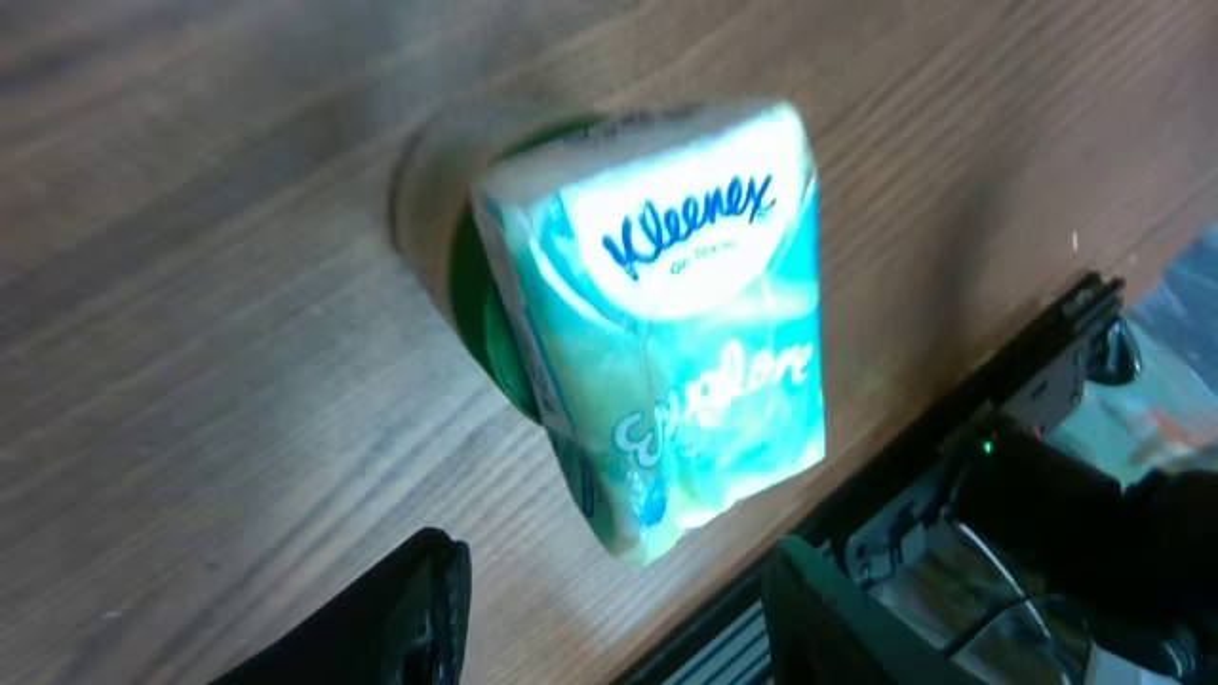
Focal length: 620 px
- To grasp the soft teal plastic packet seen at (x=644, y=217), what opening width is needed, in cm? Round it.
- roughly 5 cm
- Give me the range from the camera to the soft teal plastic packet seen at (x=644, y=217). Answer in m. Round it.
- roughly 0.09 m
